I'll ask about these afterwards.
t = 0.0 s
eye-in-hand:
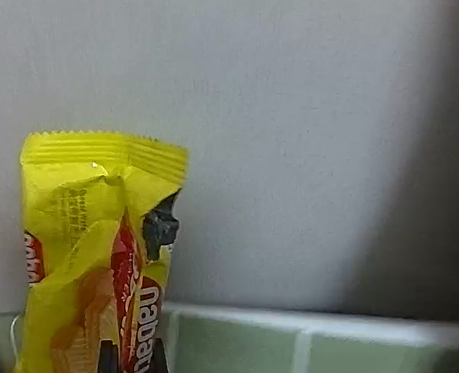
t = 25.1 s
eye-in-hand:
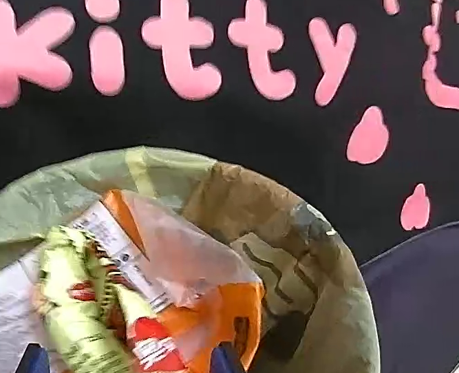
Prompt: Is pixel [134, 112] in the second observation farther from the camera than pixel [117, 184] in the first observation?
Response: yep

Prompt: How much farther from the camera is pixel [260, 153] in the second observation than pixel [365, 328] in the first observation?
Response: 18.9 centimetres

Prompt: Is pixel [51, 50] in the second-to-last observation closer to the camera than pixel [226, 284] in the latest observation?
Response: yep

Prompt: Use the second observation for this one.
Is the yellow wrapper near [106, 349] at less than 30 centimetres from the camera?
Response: yep

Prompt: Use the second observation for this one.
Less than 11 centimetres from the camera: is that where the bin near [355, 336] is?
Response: nope

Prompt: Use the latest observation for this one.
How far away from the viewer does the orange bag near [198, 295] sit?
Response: 17.2 centimetres

